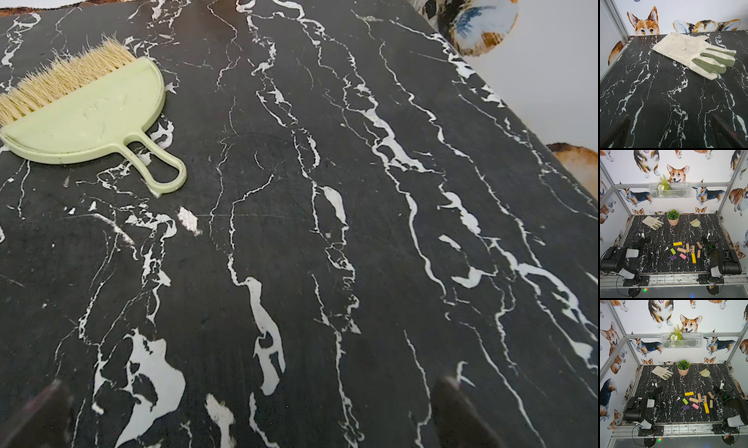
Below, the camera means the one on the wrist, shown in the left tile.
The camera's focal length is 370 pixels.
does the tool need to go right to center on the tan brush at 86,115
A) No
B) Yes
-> A
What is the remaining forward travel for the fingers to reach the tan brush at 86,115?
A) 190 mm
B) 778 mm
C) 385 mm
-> A
